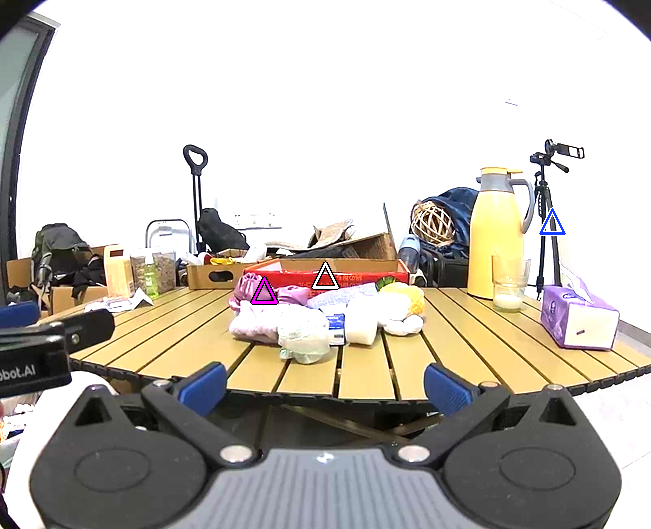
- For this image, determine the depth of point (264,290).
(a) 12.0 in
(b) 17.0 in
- (b)
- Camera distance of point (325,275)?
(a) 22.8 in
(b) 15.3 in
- (a)
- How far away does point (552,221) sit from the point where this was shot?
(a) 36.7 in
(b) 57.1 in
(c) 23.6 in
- (a)
